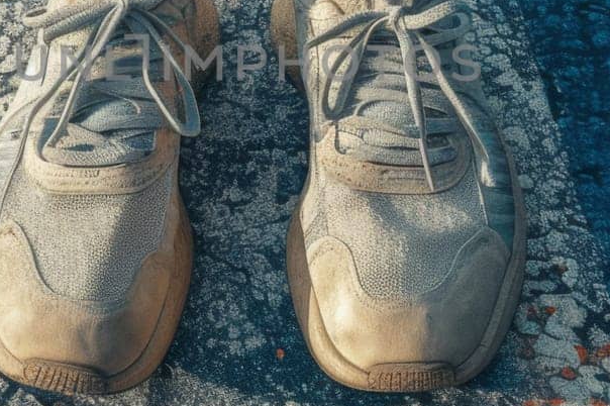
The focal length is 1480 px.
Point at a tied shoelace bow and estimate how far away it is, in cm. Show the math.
Location: (400, 79)
Endpoints: (350, 13), (486, 183)
Span in the image = √((486 - 350)² + (183 - 13)²) = 218 px
Real span ≈ 10.1 cm
Depth = focal length · real span / span in the image = 1480 · 10.1 / 218 = 68.6 cm
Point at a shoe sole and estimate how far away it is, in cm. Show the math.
Location: (310, 300)
Endpoints: (271, 9), (445, 388)
Span in the image = √((445 - 271)² + (388 - 9)²) = 417 px
Real span ≈ 18.3 cm
Depth = focal length · real span / span in the image = 1480 · 18.3 / 417 = 64.9 cm
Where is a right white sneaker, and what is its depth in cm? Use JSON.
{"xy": [397, 178], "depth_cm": 67.0}
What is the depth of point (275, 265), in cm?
70.3
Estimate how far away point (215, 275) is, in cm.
69.9
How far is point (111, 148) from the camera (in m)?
0.67
